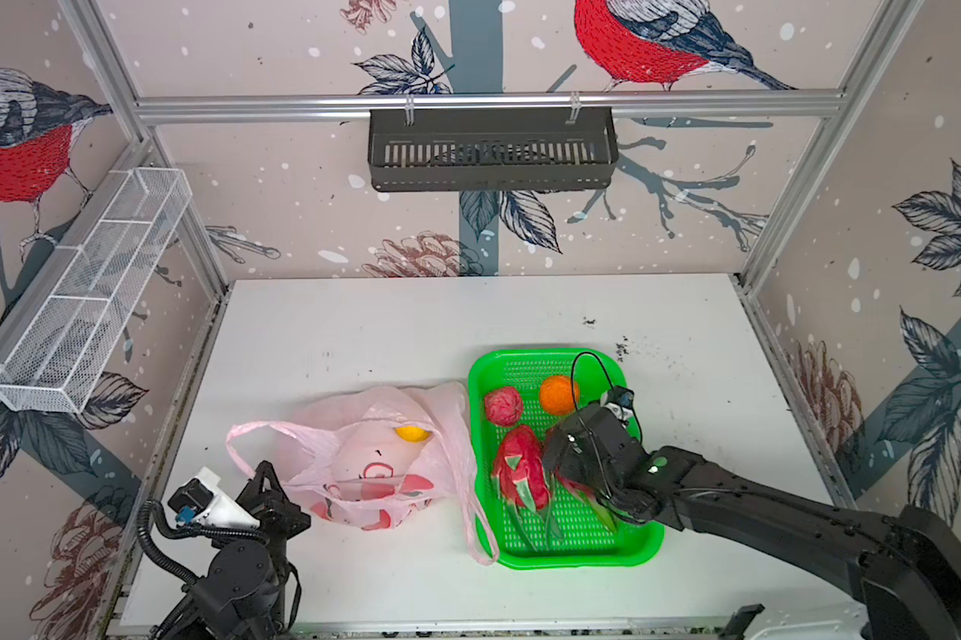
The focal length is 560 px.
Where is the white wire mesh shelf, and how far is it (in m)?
(86, 296), 0.795 m
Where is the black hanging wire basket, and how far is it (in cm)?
(440, 149), 110.3 cm
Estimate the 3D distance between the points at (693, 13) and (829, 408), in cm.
73.1
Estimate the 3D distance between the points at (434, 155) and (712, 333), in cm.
67.9
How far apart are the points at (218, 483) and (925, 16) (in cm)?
118.3
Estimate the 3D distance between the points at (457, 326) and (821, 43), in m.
0.803
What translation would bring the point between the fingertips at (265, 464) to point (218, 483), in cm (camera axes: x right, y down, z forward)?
-1.8, -0.3, -10.3
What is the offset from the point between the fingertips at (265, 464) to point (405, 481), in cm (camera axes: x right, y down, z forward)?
17.0, 5.8, 12.9
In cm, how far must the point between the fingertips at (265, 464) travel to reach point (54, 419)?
33.1
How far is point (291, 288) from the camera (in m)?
1.252
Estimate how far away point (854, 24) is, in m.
0.877
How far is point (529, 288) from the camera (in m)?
1.263
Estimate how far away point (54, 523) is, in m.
0.796
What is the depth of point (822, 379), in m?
1.037
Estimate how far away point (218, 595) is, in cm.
51.2
